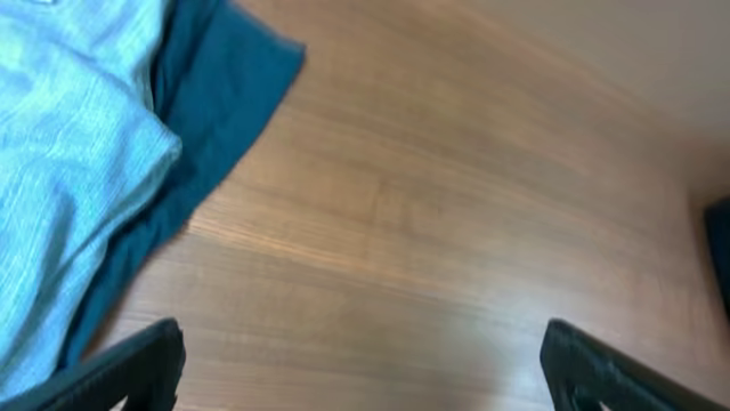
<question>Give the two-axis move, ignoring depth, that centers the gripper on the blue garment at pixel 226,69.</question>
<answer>12.4cm to the left, then 3.8cm up</answer>
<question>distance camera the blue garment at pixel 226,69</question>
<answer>32.7cm</answer>
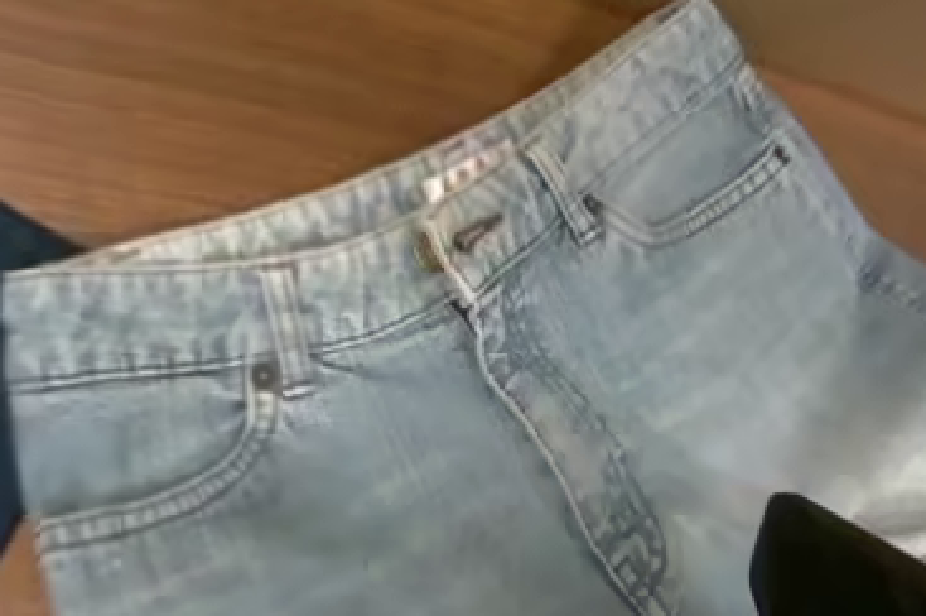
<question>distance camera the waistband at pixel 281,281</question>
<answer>32.7cm</answer>
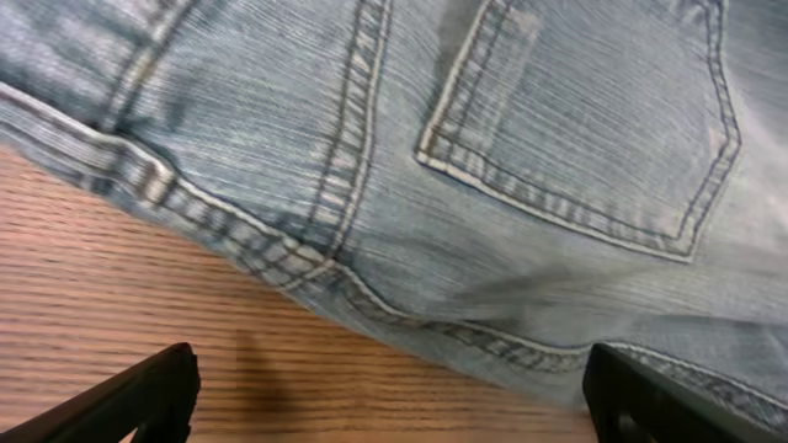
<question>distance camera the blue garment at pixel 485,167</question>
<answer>15.5cm</answer>
